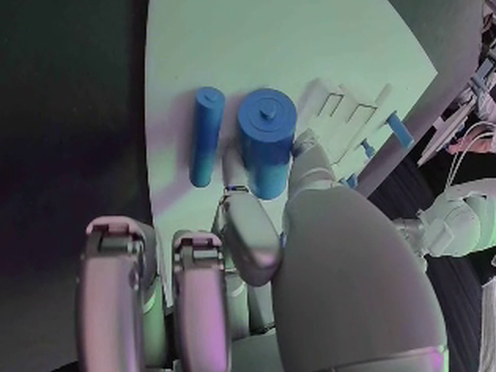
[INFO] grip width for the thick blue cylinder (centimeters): 2.9
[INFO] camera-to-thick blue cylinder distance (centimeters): 10.8
